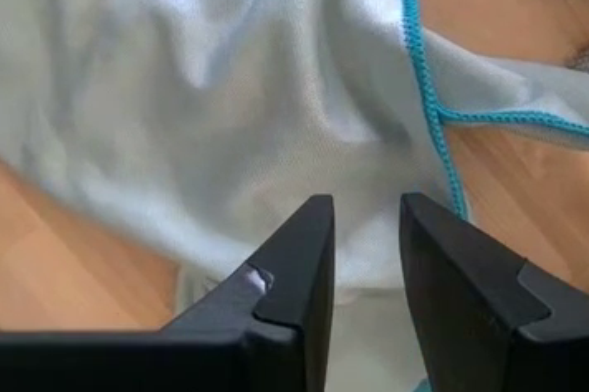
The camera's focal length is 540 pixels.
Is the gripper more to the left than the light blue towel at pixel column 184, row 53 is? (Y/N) N.
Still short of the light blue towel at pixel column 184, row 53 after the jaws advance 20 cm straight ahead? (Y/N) N.
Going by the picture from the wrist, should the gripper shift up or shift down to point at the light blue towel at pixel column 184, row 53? Up.
